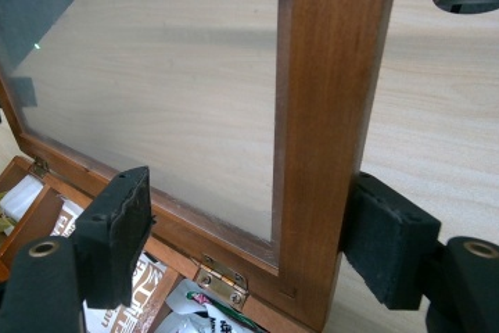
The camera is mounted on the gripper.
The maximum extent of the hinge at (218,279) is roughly one inch.
